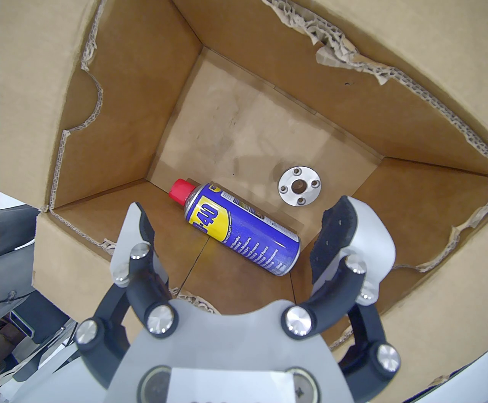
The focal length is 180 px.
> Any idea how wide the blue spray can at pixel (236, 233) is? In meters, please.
That'd be about 0.061m.
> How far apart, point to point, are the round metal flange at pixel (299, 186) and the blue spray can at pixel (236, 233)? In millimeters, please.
Around 106mm, point to point.
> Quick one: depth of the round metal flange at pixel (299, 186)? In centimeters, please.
Close to 24.7cm.
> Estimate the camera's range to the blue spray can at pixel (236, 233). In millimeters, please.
234mm or so.
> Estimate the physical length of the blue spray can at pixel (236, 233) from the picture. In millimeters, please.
193mm or so.
